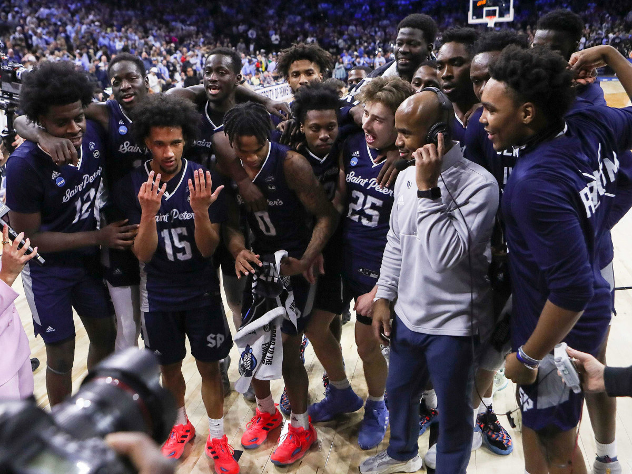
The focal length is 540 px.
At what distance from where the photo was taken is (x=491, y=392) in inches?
119

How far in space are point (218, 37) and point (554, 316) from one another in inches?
935

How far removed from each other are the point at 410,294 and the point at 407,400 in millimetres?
488

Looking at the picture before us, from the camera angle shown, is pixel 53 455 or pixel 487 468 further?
pixel 487 468

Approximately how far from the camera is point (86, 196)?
2.92m

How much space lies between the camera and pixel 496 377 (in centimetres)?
339

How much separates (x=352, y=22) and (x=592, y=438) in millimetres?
27953

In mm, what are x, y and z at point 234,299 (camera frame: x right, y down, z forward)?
(-555, 423, 3664)

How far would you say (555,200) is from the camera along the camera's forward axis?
169 centimetres

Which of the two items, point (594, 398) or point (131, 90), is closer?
point (594, 398)

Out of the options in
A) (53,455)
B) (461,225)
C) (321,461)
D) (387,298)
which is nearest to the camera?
(53,455)

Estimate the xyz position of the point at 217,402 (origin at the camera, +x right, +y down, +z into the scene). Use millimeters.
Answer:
(-524, 883, 2881)

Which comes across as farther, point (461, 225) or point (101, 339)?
point (101, 339)

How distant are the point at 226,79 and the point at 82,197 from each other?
122cm

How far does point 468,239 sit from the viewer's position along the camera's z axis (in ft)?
6.72

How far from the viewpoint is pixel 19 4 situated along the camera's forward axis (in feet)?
53.5

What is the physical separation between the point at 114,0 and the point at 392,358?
73.0 ft

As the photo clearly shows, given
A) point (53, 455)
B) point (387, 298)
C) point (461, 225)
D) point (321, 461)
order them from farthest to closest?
1. point (321, 461)
2. point (387, 298)
3. point (461, 225)
4. point (53, 455)

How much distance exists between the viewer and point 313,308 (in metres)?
3.05

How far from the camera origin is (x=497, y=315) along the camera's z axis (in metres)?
2.32

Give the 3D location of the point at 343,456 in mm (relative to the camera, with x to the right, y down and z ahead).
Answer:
(147, 1196, 2938)

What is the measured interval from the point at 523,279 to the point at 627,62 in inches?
48.2

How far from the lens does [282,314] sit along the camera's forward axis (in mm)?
2793
